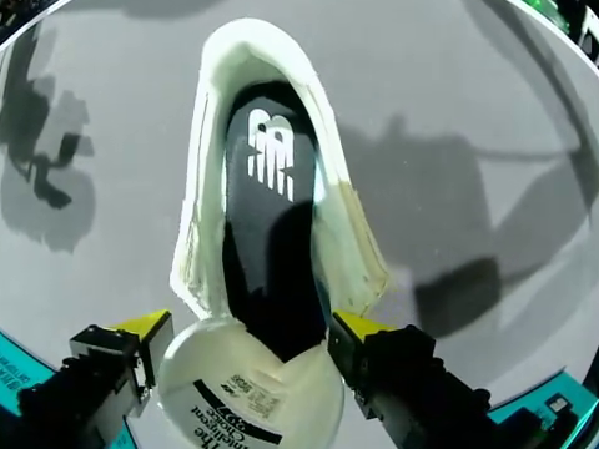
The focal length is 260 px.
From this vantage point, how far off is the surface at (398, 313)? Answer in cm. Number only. 21.9
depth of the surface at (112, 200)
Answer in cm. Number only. 20.9
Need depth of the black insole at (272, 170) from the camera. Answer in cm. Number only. 16.8
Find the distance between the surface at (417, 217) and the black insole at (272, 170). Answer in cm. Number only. 13.1
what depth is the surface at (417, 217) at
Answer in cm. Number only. 21.3
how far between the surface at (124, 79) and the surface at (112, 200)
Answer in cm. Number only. 13.1
